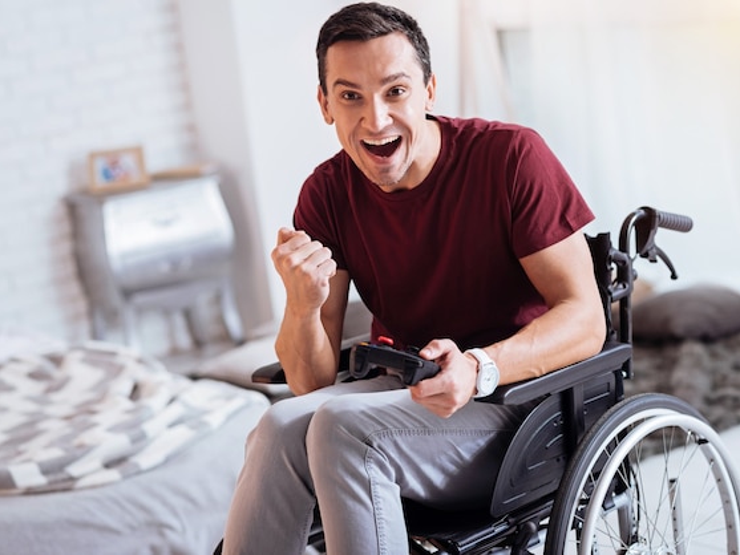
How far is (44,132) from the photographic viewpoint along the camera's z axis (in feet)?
15.4

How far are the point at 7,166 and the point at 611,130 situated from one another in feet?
7.73

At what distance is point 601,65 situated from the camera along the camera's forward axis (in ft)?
13.0

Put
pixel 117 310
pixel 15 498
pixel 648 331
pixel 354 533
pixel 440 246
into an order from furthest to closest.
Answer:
pixel 117 310 → pixel 648 331 → pixel 15 498 → pixel 440 246 → pixel 354 533

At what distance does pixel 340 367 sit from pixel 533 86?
2.47 metres

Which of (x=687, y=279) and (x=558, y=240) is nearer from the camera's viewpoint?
(x=558, y=240)

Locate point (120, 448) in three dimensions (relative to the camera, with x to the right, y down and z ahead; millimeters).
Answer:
(-537, 367, 2507)

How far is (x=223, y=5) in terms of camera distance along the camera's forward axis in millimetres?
4530

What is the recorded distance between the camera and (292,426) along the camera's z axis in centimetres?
176

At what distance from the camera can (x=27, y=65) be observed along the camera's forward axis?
465 centimetres

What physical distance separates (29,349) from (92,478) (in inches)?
45.9

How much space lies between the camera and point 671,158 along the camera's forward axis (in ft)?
12.8

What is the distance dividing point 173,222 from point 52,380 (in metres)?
1.48

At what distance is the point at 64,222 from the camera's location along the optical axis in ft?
15.5

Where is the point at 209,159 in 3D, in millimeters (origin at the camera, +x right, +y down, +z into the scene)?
(-688, -503, 4994)

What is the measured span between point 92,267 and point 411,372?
10.5 ft

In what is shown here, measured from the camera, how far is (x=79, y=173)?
15.7 feet

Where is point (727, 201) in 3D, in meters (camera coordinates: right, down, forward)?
(1.17, -0.25, 3.82)

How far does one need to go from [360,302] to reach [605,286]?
0.60m

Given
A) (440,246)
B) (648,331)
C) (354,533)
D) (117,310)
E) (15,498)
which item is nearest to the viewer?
(354,533)

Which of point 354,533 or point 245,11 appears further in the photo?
point 245,11

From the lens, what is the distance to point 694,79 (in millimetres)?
3798

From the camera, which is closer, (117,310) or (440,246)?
(440,246)
